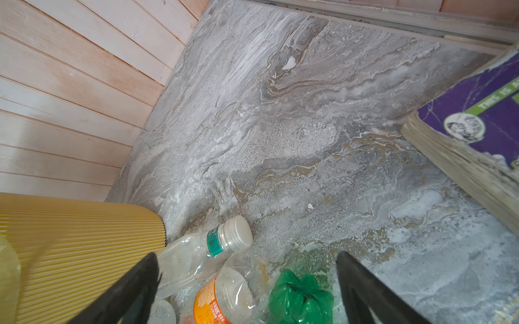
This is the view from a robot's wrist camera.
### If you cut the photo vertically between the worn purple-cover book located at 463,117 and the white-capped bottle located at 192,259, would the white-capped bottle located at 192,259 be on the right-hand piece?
No.

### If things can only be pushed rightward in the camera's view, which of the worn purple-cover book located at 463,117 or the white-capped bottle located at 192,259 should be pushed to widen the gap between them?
The worn purple-cover book.

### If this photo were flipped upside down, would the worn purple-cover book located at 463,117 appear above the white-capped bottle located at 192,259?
No.

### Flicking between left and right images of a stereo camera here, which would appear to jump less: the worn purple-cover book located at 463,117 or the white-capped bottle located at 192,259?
The white-capped bottle.

